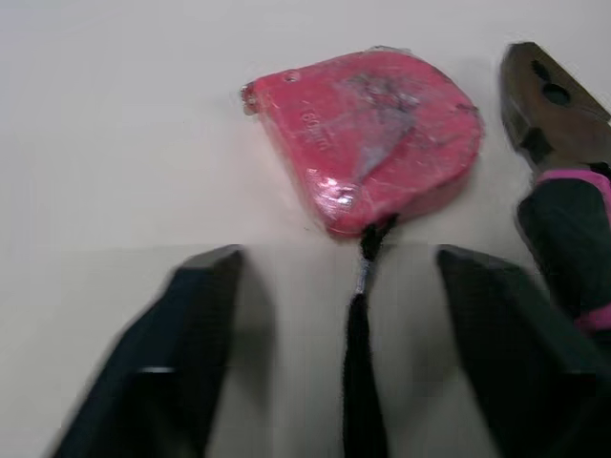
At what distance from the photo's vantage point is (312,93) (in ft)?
0.367

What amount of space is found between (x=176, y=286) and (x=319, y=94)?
0.070 metres

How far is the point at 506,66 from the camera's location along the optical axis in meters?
0.128

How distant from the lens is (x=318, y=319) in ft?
0.309

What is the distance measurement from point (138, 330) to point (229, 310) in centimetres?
2.8

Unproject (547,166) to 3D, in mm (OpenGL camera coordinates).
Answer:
(69, 18, -106)

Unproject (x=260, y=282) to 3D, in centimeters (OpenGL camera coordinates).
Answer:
(-1.2, -1.4, -9.9)

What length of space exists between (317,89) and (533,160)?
0.227 ft

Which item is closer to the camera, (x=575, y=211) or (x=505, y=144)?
(x=575, y=211)

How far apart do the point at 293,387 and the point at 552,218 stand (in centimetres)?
7.8

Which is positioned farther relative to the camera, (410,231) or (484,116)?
(484,116)

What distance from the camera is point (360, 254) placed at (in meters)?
0.102

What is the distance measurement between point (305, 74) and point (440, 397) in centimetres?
9.7

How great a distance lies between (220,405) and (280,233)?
4.6 cm

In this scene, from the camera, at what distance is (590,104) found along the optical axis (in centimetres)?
11.7

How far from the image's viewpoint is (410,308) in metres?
0.096

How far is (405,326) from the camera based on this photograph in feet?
0.307

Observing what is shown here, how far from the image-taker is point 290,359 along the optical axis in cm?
8.9

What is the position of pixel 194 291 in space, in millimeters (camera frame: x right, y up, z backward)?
(-22, -12, -73)

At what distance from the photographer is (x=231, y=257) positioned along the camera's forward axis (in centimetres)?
9.5

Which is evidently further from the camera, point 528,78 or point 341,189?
point 528,78
